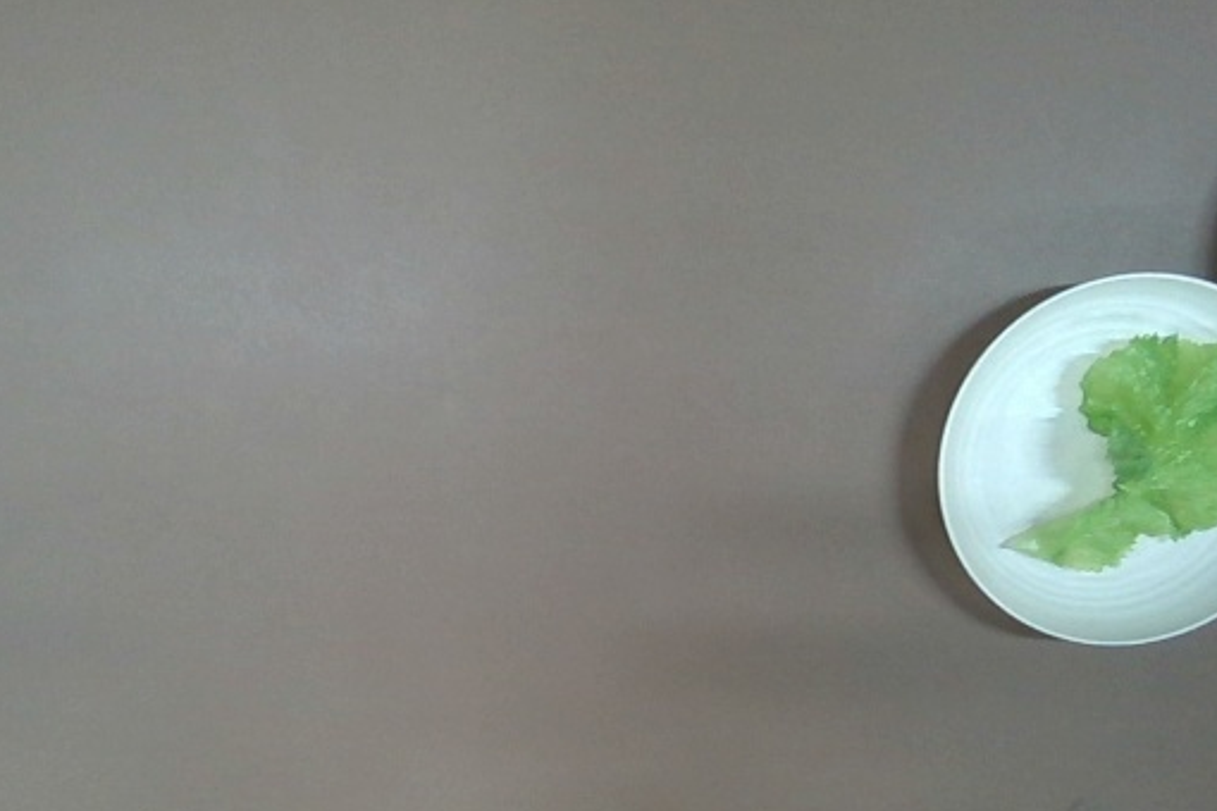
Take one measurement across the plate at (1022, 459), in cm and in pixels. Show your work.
Actual span: about 22.5 cm
Edges: (1110, 277), (1110, 645)
Apparent span = 645 - 277 = 368 px
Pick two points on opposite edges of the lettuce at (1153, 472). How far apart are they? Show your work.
Actual span: about 14.6 cm
Edges: (1109, 566), (1214, 344)
Apparent span = sqrt((1214 - 1109)^2 + (566 - 344)^2) = 246 px
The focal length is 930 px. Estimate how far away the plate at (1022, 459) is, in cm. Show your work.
Distance from the camera = focal length * actual span / apparent span = 930 * 22.5 / 368 = 56.9 cm
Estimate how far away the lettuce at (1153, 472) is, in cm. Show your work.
Distance from the camera = focal length * actual span / apparent span = 930 * 14.6 / 246 = 55.2 cm
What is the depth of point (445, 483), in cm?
60.7
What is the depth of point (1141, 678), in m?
0.602
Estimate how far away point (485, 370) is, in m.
0.594
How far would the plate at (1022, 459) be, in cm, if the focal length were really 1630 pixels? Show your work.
Distance from the camera = focal length * actual span / apparent span = 1630 * 22.5 / 368 = 99.7 cm
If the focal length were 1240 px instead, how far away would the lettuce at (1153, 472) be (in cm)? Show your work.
Distance from the camera = focal length * actual span / apparent span = 1240 * 14.6 / 246 = 73.6 cm
